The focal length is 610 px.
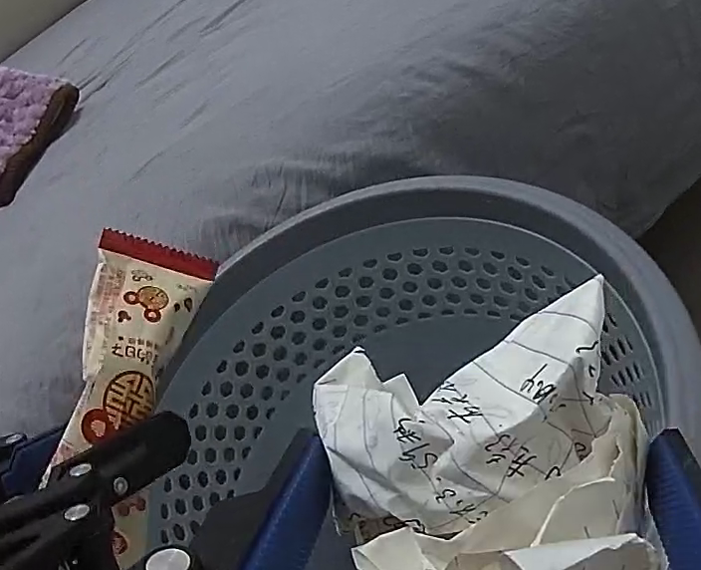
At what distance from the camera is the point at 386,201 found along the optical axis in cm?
30.5

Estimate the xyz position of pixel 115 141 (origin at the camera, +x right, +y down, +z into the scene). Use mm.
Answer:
(-221, -129, 523)

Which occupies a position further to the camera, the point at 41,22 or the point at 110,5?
the point at 41,22

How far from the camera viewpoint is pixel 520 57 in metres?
0.405

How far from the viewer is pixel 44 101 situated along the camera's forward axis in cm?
63.5

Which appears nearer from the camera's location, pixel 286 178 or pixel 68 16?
pixel 286 178

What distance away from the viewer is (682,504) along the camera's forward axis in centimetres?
8.6

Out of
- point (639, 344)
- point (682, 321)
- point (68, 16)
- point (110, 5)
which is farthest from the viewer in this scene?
point (68, 16)

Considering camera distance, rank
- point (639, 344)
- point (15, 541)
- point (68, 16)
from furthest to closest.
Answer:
point (68, 16)
point (639, 344)
point (15, 541)

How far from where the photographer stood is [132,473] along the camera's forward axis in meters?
0.166

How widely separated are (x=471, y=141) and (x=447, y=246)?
5.04 inches

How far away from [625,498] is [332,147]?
0.319 metres

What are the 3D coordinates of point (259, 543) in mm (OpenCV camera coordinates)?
(-15, 38, 86)

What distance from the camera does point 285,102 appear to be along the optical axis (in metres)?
0.415

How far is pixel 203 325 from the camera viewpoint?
320 mm

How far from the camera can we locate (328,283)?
0.339 m

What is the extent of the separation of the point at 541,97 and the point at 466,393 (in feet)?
1.215

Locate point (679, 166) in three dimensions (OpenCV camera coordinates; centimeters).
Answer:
(31.6, -12.0, 52.9)

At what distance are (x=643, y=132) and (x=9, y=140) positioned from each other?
665 millimetres

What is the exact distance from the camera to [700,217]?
2.558ft

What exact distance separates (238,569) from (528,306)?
0.254 m

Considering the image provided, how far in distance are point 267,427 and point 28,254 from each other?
10.33 inches

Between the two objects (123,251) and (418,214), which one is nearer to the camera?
(123,251)
